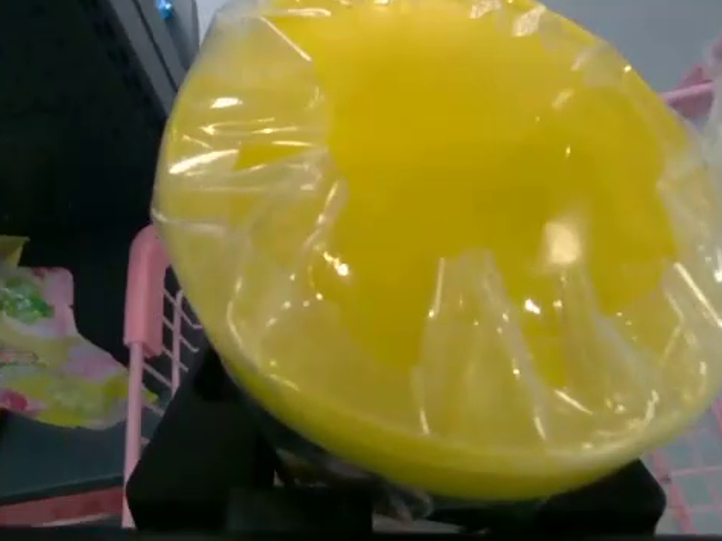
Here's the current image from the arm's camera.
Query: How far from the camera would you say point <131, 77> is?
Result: roughly 15.9 inches
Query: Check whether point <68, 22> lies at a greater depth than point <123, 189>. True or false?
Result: false
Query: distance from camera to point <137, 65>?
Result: roughly 15.6 inches
